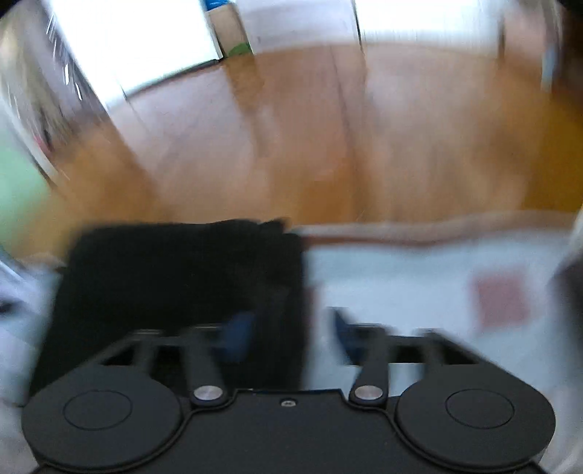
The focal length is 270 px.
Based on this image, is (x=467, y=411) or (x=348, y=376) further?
(x=348, y=376)

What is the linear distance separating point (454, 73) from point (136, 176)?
2.644 ft

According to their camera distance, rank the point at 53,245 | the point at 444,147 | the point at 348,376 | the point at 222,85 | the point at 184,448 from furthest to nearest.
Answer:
the point at 222,85
the point at 53,245
the point at 444,147
the point at 348,376
the point at 184,448

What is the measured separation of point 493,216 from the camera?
0.239 meters

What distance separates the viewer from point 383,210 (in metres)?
0.287

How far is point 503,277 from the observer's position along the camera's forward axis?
0.188 metres

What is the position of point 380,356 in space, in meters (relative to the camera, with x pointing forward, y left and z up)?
(0.075, -0.029, -0.030)

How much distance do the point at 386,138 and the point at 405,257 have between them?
221mm

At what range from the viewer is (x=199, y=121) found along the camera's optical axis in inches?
22.88

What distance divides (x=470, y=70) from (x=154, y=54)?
138.8 centimetres

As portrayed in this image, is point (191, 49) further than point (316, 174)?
Yes

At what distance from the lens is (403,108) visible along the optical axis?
0.406m

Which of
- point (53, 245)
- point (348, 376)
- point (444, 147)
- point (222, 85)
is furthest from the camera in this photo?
point (222, 85)

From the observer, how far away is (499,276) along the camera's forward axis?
19.1cm

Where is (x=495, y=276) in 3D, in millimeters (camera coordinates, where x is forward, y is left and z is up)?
(192, -192, -18)

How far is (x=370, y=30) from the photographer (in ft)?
2.480

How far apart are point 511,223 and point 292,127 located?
37.5 cm

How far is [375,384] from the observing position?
60 millimetres

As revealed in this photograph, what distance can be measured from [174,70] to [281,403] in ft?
4.983

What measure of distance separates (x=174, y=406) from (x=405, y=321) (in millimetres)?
194

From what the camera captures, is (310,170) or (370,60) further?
(370,60)

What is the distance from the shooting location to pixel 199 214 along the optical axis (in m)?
0.365

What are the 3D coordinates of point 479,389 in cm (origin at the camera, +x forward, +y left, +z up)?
(5.0, -5.0, -3.4)
